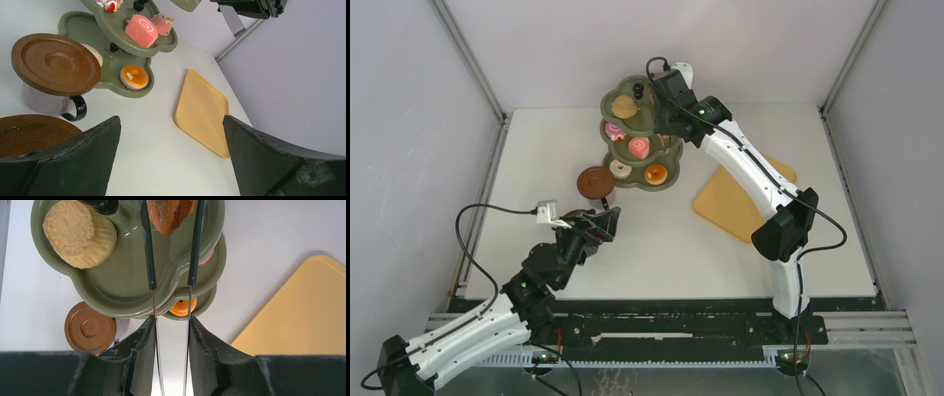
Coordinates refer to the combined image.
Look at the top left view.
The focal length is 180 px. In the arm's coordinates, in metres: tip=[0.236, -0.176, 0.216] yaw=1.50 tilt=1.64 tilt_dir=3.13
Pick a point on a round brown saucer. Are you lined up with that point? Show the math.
Round brown saucer: pixel (55, 62)
Going straight down, the gripper lands at: (90, 187)
Gap right in the picture ≈ -0.121 m
Gap up in the picture ≈ 0.117 m
Picture right, in the arm's axes = (cos(yaw), sin(yaw)) = (cos(1.50), sin(1.50)) = (0.071, 0.997)
Picture up, in the arm's axes = (-sin(yaw), cos(yaw)) = (-0.997, 0.071)
Move = gap right · picture right + gap up · picture up = -0.121 · (0.071, 0.997) + 0.117 · (-0.997, 0.071) = (-0.125, -0.112) m
Goal = tip + move = (0.236, -0.176) + (-0.125, -0.112) = (0.111, -0.288) m
Length of the move = √((-0.125)² + (-0.112)²) = 0.168 m
Lined up (within 0.02 m)? 0.168 ≥ 0.02, so no
